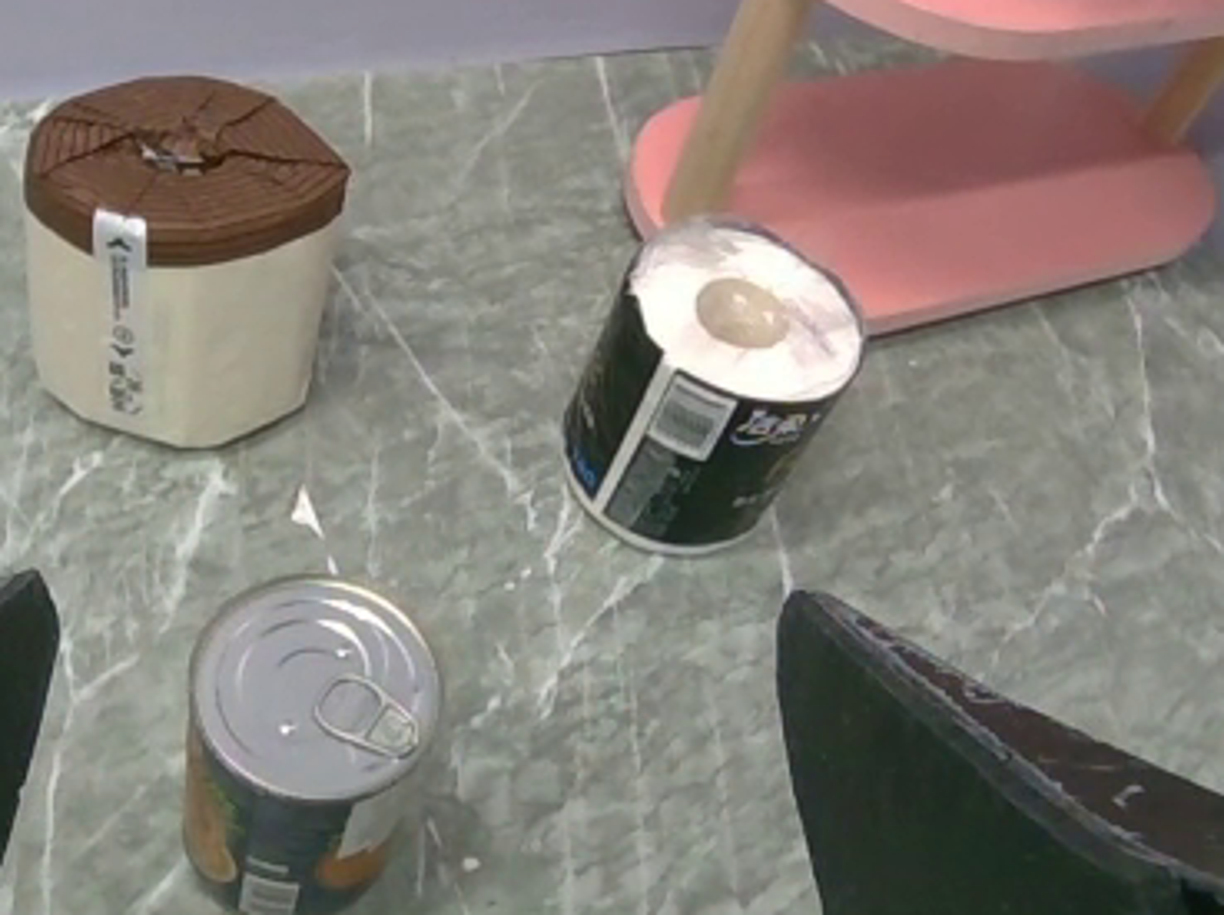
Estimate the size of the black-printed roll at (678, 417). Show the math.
Actual size ≈ 13.9 cm
Opposite edges: (607, 527), (788, 249)
Apparent size = √((788 - 607)² + (527 - 249)²) = 332 px
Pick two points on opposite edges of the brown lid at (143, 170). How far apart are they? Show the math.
Actual size ≈ 12.1 cm
Opposite edges: (24, 170), (346, 170)
Apparent size = 346 - 24 = 322 px
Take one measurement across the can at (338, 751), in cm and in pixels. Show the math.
Actual size ≈ 6.8 cm
Opposite edges: (186, 746), (425, 755)
Apparent size = √((425 - 186)² + (755 - 746)²) = 239 px
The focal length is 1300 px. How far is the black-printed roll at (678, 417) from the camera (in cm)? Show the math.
Distance from the camera = focal length × actual size / apparent size = 1300 × 13.9 / 332 = 54.4 cm
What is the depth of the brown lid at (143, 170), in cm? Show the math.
Distance from the camera = focal length × actual size / apparent size = 1300 × 12.1 / 322 = 48.9 cm
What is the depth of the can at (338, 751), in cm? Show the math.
Distance from the camera = focal length × actual size / apparent size = 1300 × 6.8 / 239 = 37.0 cm
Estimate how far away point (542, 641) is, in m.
0.528
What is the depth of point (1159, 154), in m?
0.795
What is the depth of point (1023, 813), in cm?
8.4
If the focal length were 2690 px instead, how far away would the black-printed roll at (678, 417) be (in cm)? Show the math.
Distance from the camera = focal length × actual size / apparent size = 2690 × 13.9 / 332 = 112.6 cm
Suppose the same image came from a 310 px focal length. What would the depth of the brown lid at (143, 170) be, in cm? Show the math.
Distance from the camera = focal length × actual size / apparent size = 310 × 12.1 / 322 = 11.6 cm
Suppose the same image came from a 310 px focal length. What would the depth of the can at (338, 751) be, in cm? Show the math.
Distance from the camera = focal length × actual size / apparent size = 310 × 6.8 / 239 = 8.8 cm
